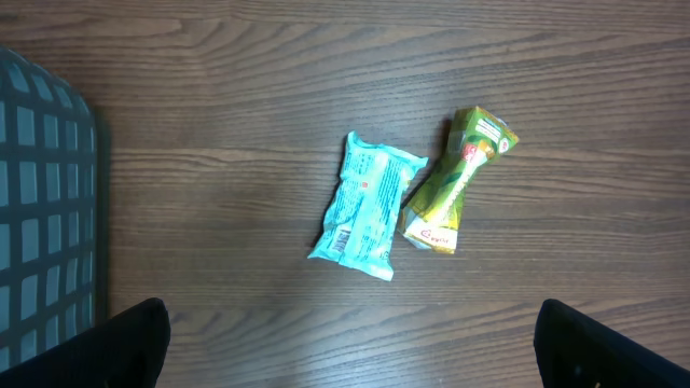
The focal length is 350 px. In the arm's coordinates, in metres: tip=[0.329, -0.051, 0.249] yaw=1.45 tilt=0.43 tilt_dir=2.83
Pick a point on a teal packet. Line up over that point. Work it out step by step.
Teal packet: at (380, 170)
Going straight down, the gripper lands at: (322, 222)
Error right in the image ≈ 0.052 m
Error up in the image ≈ 0.050 m
Image right, in the arm's axes = (cos(yaw), sin(yaw)) = (cos(1.45), sin(1.45)) = (0.121, 0.993)
Image up, in the arm's axes = (-sin(yaw), cos(yaw)) = (-0.993, 0.121)
Move = error right × image right + error up × image up = 0.052 × (0.121, 0.993) + 0.050 × (-0.993, 0.121) = (-0.043, 0.058) m
Target = tip + move = (0.329, -0.051) + (-0.043, 0.058) = (0.286, 0.007) m
Distance to move = √((-0.043)² + 0.058²) = 0.072 m
Lined up before the move (within 0.02 m)? 0.072 ≥ 0.02, so no
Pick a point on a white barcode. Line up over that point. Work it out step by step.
White barcode: at (343, 236)
Going straight down, the gripper lands at: (322, 222)
Error right in the image ≈ 0.020 m
Error up in the image ≈ -0.012 m
Image right, in the arm's axes = (cos(yaw), sin(yaw)) = (cos(1.45), sin(1.45)) = (0.121, 0.993)
Image up, in the arm's axes = (-sin(yaw), cos(yaw)) = (-0.993, 0.121)
Move = error right × image right + error up × image up = 0.020 × (0.121, 0.993) + (-0.012) × (-0.993, 0.121) = (0.014, 0.018) m
Target = tip + move = (0.329, -0.051) + (0.014, 0.018) = (0.343, -0.033) m
Distance to move = √(0.014² + 0.018²) = 0.023 m
Lined up before the move (within 0.02 m)? 0.023 ≥ 0.02, so no
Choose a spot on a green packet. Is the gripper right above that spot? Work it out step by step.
Green packet: at (482, 139)
Going straight down, the gripper lands at: (322, 222)
Error right in the image ≈ 0.133 m
Error up in the image ≈ 0.076 m
Image right, in the arm's axes = (cos(yaw), sin(yaw)) = (cos(1.45), sin(1.45)) = (0.121, 0.993)
Image up, in the arm's axes = (-sin(yaw), cos(yaw)) = (-0.993, 0.121)
Move = error right × image right + error up × image up = 0.133 × (0.121, 0.993) + 0.076 × (-0.993, 0.121) = (-0.059, 0.141) m
Target = tip + move = (0.329, -0.051) + (-0.059, 0.141) = (0.270, 0.090) m
Distance to move = √((-0.059)² + 0.141²) = 0.153 m
Lined up (within 0.02 m)? 0.153 ≥ 0.02, so no
